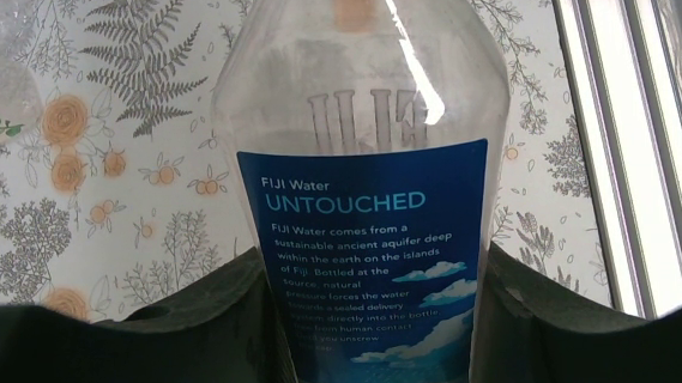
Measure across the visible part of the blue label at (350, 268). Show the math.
Physical span ~ 4.0 cm
Edges: (267, 272), (478, 262)
Apparent span = sqrt((478 - 267)**2 + (272 - 262)**2) = 211 px
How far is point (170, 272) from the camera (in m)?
0.33
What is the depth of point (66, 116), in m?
0.36
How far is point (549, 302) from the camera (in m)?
0.08
